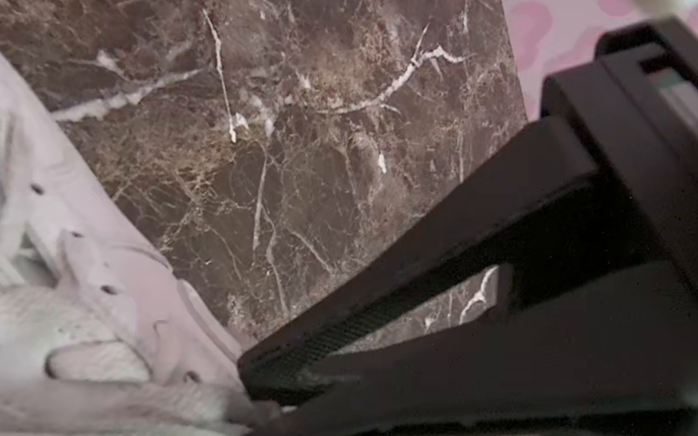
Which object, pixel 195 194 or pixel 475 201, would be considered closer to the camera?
pixel 475 201

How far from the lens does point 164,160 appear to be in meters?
0.235

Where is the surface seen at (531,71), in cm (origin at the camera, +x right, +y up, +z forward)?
(18.2, 13.5, 68.1)

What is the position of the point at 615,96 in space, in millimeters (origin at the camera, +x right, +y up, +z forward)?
(48, 20, 122)

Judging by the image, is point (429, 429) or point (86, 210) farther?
point (86, 210)

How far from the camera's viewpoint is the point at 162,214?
0.228m

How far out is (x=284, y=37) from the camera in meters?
0.319

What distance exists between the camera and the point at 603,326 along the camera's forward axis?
0.092 meters

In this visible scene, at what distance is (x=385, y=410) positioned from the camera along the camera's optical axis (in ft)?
0.327

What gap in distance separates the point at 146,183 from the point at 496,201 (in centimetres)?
15.2

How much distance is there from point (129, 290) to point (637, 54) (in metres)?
0.111

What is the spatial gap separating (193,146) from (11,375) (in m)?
0.164

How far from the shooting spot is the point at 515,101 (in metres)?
0.608

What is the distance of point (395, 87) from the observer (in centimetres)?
40.9

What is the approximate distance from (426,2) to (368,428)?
415mm

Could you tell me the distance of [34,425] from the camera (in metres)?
0.093

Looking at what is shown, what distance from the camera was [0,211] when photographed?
10.5 centimetres

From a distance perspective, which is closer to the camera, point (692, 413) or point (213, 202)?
point (692, 413)

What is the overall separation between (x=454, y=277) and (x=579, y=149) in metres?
0.030

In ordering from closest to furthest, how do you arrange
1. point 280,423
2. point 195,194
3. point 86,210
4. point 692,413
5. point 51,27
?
1. point 692,413
2. point 280,423
3. point 86,210
4. point 51,27
5. point 195,194

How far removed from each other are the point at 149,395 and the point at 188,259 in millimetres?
133

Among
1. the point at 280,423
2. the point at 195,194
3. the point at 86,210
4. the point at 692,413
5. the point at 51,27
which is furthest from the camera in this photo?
the point at 195,194

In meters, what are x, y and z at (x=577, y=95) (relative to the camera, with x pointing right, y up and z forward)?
(0.042, 0.020, 0.125)
